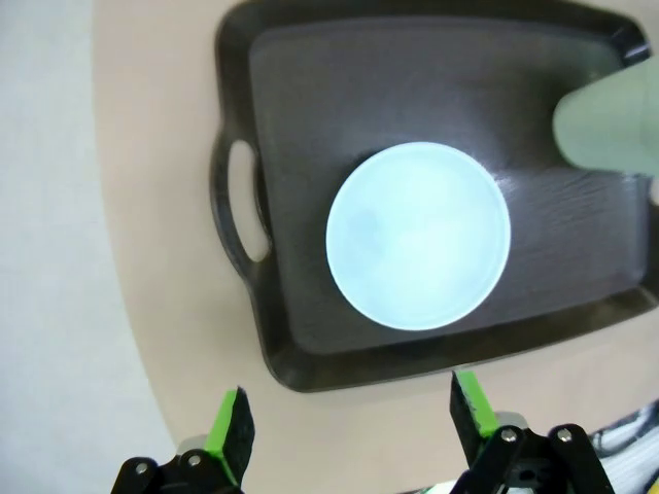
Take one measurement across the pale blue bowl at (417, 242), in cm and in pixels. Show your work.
Actual size ≈ 13.6 cm
Edge pixels: (418, 142), (418, 329)
Apparent size = 329 − 142 = 187 px
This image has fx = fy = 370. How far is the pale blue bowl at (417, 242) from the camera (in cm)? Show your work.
Depth = focal length × actual size ÷ apparent size = 370 × 13.6 ÷ 187 = 26.9 cm
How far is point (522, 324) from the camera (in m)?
0.300
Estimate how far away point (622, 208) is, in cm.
29.8
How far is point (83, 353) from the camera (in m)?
0.282
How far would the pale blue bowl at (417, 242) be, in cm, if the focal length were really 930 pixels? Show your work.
Depth = focal length × actual size ÷ apparent size = 930 × 13.6 ÷ 187 = 67.6 cm
